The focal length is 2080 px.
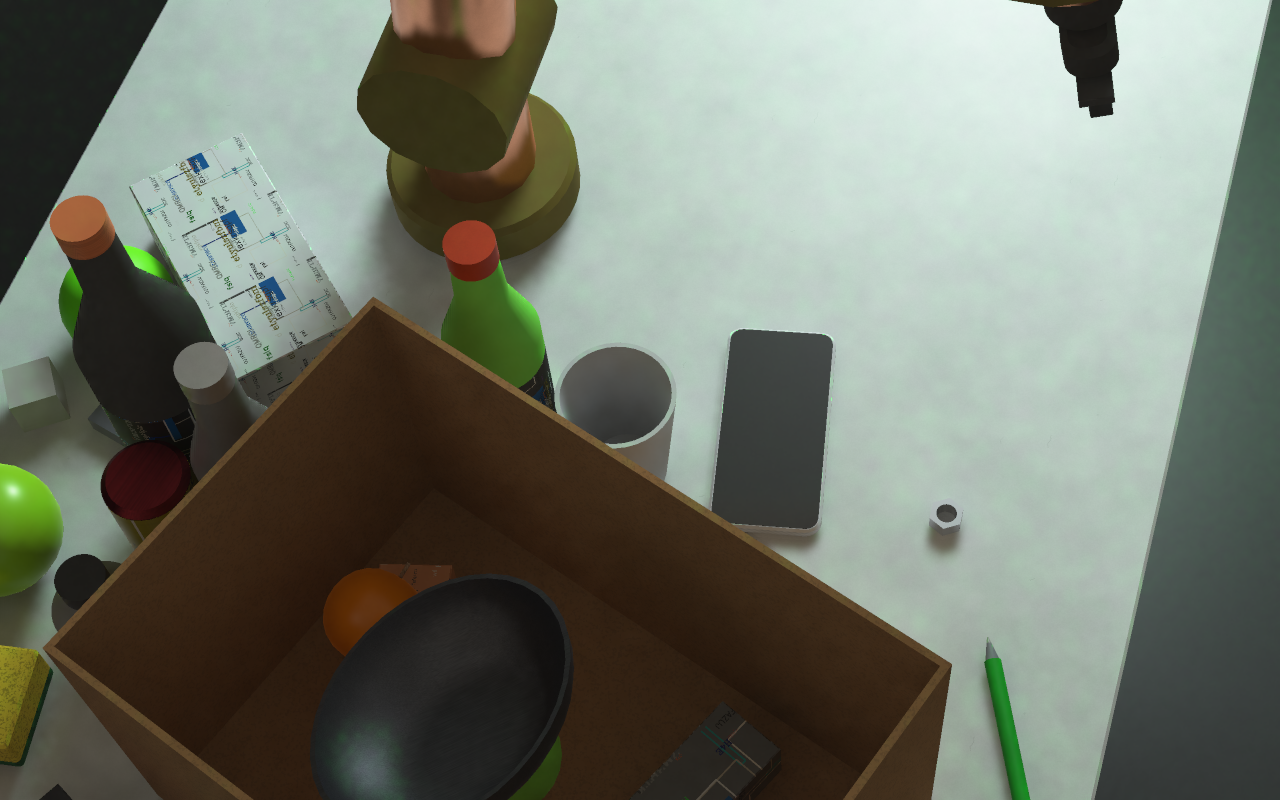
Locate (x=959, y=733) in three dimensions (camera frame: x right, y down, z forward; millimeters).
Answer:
(190, 198, 1238)

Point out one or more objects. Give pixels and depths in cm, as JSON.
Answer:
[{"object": "bowl", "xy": [447, 696], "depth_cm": 111.7}, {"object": "phone", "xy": [773, 431], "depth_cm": 134.1}]

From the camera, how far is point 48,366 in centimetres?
137.6

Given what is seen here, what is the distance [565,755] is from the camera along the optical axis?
1245 mm

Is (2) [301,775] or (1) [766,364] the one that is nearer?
(2) [301,775]

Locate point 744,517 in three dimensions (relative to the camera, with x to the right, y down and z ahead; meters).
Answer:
(0.066, 0.074, 1.311)

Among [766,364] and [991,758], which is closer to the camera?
[991,758]

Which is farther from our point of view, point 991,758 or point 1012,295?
point 1012,295

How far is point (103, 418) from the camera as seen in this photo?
137.4 cm

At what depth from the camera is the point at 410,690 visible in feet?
3.688

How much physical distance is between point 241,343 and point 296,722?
0.247 meters

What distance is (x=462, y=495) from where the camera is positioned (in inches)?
51.78

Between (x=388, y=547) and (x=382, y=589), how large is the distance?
4.86 inches

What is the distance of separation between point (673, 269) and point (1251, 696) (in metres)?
0.839

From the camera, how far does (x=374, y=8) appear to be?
1556mm

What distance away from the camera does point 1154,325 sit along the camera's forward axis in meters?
1.371

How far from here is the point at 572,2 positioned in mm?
1546

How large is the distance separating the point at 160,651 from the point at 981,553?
0.501 metres
